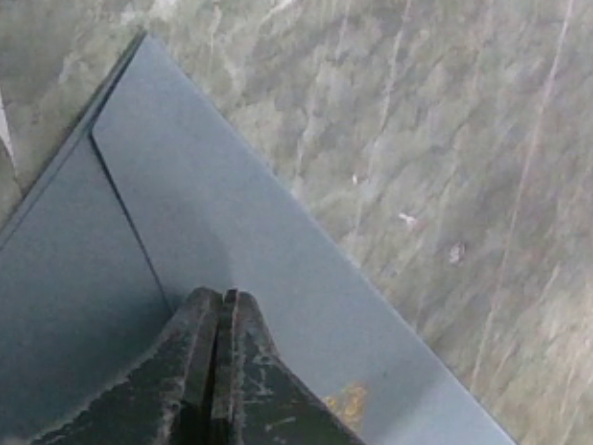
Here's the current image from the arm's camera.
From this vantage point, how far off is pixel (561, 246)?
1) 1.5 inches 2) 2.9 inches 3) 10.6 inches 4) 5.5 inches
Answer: 3)
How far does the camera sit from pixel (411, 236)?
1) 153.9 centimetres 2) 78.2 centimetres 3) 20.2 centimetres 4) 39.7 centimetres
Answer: 3)
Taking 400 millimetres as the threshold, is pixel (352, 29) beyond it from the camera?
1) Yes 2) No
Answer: 2)
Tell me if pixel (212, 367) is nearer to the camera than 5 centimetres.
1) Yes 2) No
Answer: 2)
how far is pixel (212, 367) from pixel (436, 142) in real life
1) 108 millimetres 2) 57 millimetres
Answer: 1)
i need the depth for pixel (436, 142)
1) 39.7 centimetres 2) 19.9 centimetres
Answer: 2)
